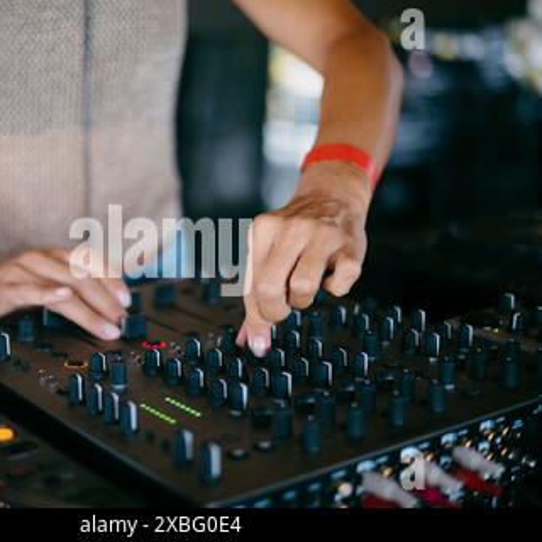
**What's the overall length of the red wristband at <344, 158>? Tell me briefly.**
Probably 0.2 feet.

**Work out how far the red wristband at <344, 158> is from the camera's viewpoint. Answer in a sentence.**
It's 4.0 feet away.

